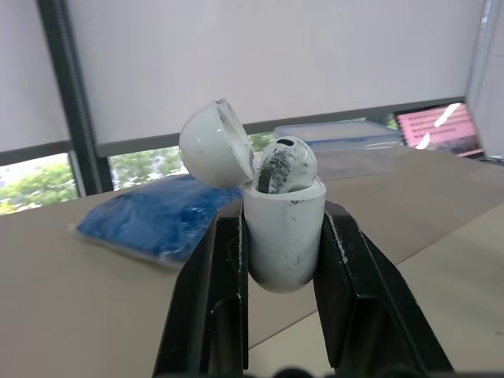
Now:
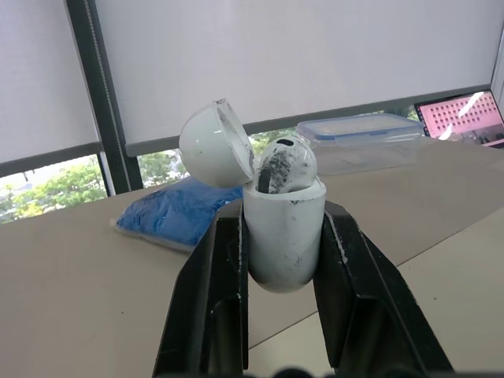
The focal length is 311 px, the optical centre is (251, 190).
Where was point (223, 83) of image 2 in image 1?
[202, 84]
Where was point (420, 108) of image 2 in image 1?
[399, 117]
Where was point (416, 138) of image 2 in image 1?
[394, 147]
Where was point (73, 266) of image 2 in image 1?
[23, 276]
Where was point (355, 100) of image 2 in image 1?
[336, 106]
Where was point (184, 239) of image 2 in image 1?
[146, 248]
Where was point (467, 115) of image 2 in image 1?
[443, 125]
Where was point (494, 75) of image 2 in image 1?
[469, 88]
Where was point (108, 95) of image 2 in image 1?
[78, 92]
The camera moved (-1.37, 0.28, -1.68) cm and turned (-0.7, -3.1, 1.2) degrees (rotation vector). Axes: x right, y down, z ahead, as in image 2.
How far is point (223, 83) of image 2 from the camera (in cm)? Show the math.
Match in image 1: (202, 84)
Lens distortion: small
Without the rotation = (202, 84) rotated by (0.7, 3.1, -1.2) degrees = (217, 81)
Parallax in x = 217 − 223 = -6 px, too small to triangulate
Estimated depth ≈ 71.7 cm
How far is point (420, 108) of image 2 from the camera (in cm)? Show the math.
Match in image 1: (399, 117)
Lens distortion: small
Without the rotation = (399, 117) rotated by (0.7, 3.1, -1.2) degrees = (419, 108)
Parallax in x = 419 − 420 = -1 px, too small to triangulate
Estimated depth ≈ 91.8 cm
